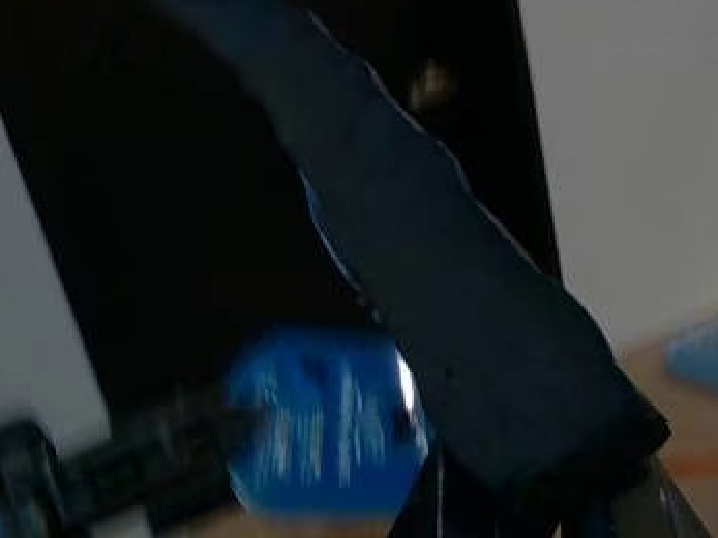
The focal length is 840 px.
Prompt: What distance separates the spot at (563,342) from the camera (centimetres)?
Response: 8.5

Prompt: What distance separates the spot at (536,352) from the camera (centimetres)?
Response: 8.5

Prompt: What distance separates the spot at (137,483) from the camera (centimetres)?
Response: 30.0

Prompt: What distance separates the spot at (685,359) from the camera (centimetres)?
Response: 55.2

Prompt: What distance separates the spot at (615,387) from the camera (centimetres)?
Response: 8.1

Prompt: What distance separates the spot at (532,313) from the camera (centimetres)?
Response: 8.9

Prompt: is the spot at (445,479) further away than 20 centimetres from cam
(Y/N)
Response: N

